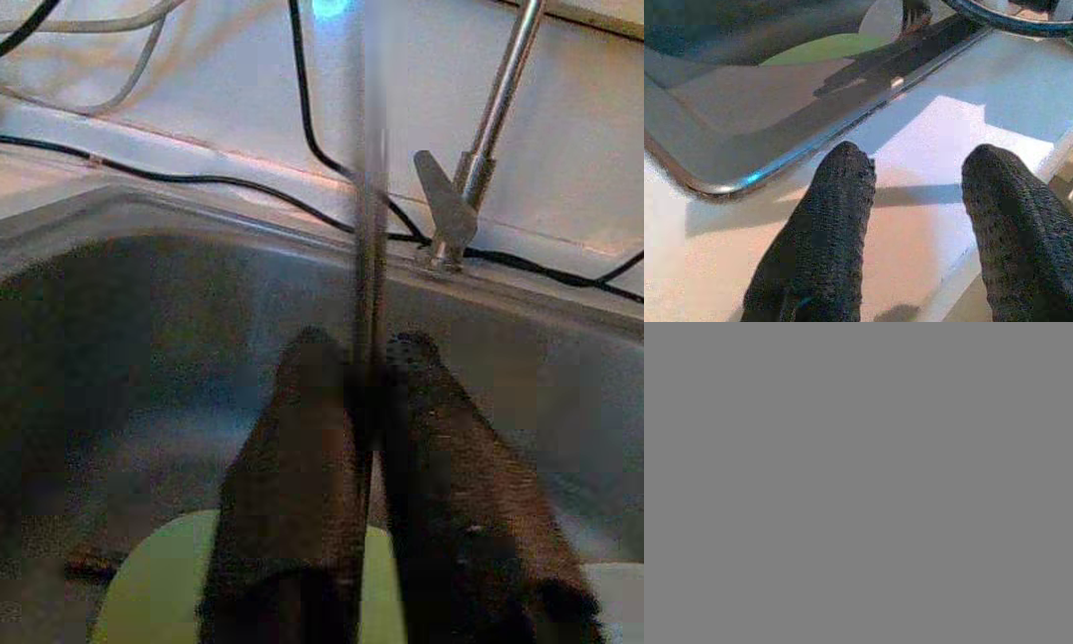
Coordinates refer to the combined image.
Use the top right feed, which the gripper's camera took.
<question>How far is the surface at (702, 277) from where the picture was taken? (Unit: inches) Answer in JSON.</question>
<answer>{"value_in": 5.0}</answer>
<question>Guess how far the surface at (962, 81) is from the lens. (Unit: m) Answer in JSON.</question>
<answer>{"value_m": 0.192}</answer>
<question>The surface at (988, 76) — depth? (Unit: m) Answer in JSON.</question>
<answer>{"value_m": 0.195}</answer>
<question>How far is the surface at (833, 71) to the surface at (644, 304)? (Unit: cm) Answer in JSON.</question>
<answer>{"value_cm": 12.1}</answer>
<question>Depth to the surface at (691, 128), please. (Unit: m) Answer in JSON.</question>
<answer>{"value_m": 0.162}</answer>
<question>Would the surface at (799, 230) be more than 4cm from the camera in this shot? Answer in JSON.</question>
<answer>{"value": true}</answer>
